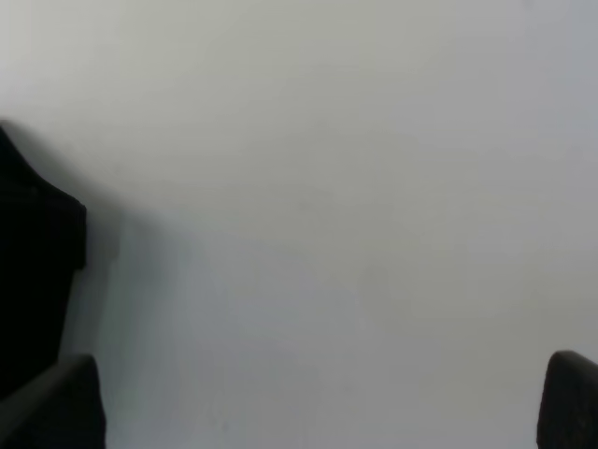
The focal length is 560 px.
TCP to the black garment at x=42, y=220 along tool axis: 122 mm
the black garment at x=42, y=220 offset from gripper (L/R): 111 mm to the left
